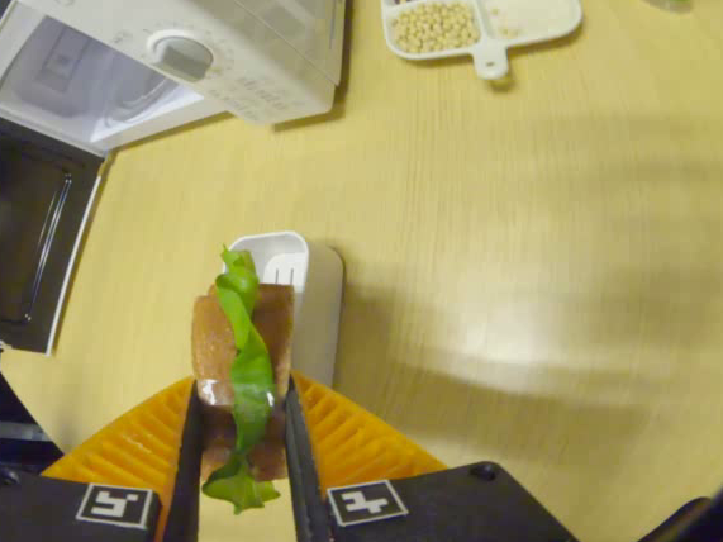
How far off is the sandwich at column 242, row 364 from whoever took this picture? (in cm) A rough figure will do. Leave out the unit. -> 12
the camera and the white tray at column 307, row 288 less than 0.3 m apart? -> Yes.
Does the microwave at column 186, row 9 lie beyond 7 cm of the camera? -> Yes.
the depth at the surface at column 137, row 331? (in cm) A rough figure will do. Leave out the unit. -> 36
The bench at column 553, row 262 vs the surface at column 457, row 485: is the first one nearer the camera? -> No.
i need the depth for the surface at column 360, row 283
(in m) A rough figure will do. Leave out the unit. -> 0.25
